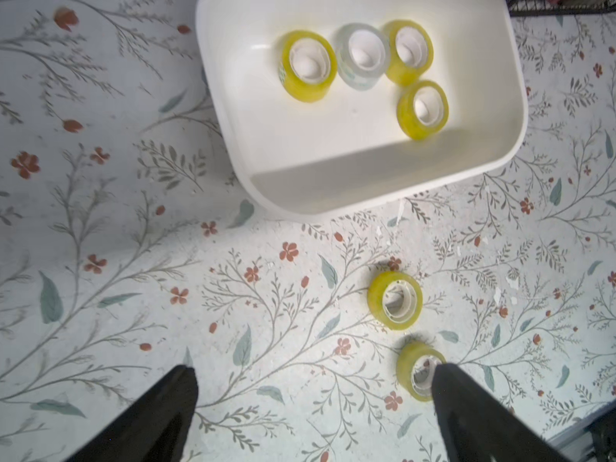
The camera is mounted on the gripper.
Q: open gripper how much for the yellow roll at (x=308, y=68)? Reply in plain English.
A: I'd put it at 1.9 inches.
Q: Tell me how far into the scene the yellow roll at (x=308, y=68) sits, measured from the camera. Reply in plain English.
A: I'd estimate 9.2 inches.
